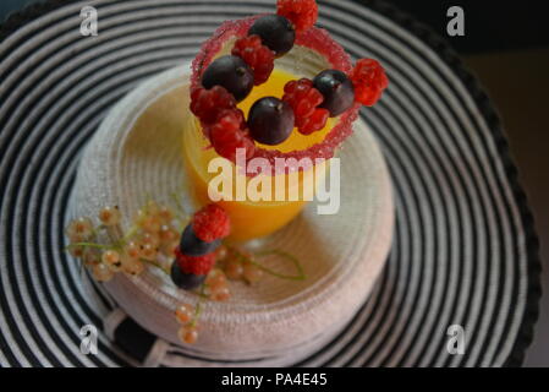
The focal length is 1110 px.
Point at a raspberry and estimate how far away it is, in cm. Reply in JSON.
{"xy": [306, 105], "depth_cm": 42.8}
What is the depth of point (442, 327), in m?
0.561
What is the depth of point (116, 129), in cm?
51.7
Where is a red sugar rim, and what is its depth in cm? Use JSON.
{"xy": [305, 41], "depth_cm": 46.2}
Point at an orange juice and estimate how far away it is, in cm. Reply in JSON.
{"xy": [247, 208], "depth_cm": 47.3}
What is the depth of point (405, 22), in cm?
59.8
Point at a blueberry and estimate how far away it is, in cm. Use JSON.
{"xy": [229, 76], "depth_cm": 42.6}
